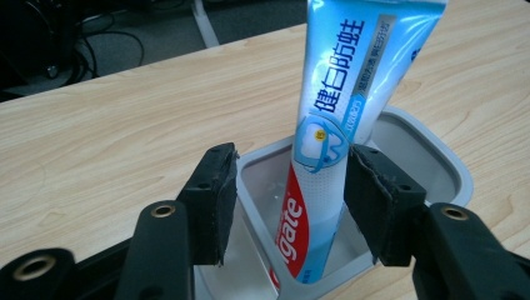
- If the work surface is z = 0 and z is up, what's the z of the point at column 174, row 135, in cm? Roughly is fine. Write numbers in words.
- Zero centimetres
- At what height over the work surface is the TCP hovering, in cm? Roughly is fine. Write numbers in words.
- Fourteen centimetres
